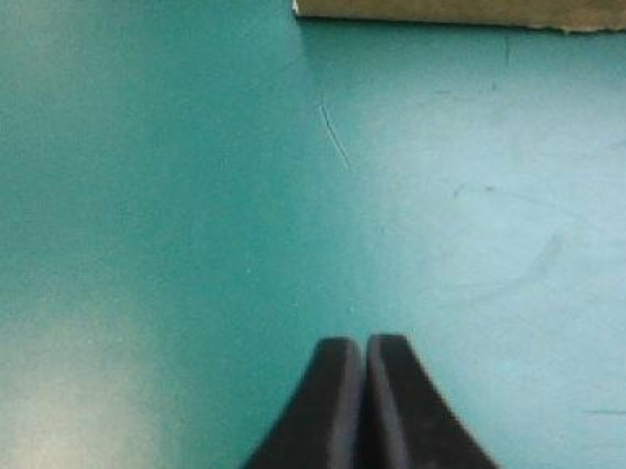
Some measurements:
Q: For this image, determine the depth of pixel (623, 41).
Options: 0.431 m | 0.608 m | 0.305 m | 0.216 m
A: 0.216 m
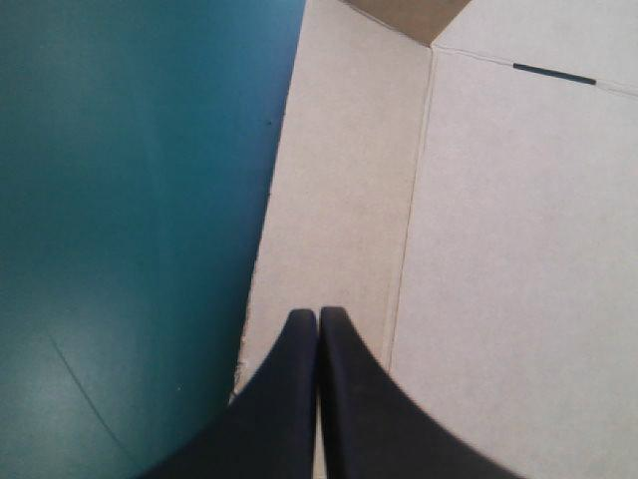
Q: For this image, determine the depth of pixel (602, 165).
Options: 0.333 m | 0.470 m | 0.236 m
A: 0.333 m
